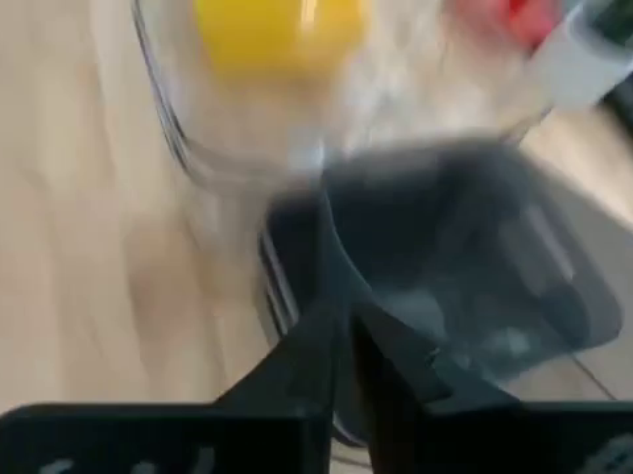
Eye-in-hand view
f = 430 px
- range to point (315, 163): 38.5 cm
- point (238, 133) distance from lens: 37.7 cm
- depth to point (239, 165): 36.2 cm
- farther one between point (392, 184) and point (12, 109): point (12, 109)
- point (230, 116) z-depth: 38.4 cm
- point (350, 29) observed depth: 40.9 cm
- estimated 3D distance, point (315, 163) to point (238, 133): 7.4 cm
